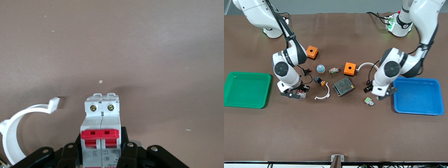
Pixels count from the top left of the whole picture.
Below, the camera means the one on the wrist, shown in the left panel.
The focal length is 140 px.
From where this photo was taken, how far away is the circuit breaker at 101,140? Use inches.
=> 4.8 inches
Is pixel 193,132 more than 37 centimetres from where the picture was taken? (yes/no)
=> No
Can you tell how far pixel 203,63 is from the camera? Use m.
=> 0.193 metres
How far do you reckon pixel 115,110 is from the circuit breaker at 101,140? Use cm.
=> 3.5 centimetres
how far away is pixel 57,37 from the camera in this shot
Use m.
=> 0.198 metres
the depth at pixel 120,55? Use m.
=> 0.197 metres
